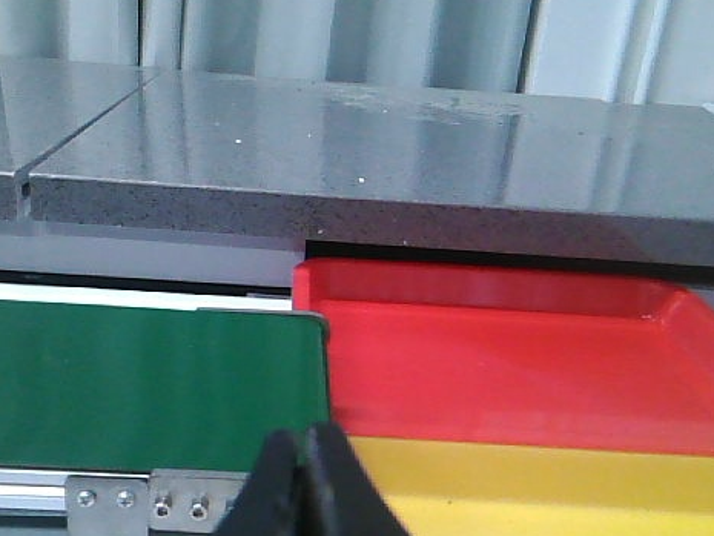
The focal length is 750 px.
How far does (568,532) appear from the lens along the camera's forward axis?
1.296 ft

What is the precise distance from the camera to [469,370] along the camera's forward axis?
21.33 inches

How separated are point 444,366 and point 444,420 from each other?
69 mm

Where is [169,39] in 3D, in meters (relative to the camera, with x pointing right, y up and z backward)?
(-0.291, 0.355, -1.167)

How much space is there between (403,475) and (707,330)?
305mm

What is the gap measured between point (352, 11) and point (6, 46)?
1.767 ft

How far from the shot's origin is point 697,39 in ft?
3.88

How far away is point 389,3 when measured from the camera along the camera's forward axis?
1.18 meters

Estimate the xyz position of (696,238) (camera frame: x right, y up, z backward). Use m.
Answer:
(0.265, 0.023, -0.620)

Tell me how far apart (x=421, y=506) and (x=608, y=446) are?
10.5cm

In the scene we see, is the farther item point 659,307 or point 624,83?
point 624,83

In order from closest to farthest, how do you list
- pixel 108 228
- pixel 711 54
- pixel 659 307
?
pixel 108 228, pixel 659 307, pixel 711 54

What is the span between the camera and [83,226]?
0.60 meters

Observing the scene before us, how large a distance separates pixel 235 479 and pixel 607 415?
293mm

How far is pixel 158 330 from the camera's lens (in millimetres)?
409

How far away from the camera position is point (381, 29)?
1.20 m

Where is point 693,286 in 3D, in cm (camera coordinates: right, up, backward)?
(27.6, -1.5, -65.0)

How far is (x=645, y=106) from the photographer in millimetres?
1145

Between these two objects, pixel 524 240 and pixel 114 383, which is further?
pixel 524 240

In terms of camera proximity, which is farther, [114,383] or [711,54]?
[711,54]

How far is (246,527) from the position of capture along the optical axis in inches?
3.25

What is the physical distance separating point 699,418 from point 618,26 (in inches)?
31.70

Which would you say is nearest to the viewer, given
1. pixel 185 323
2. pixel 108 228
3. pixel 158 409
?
pixel 158 409
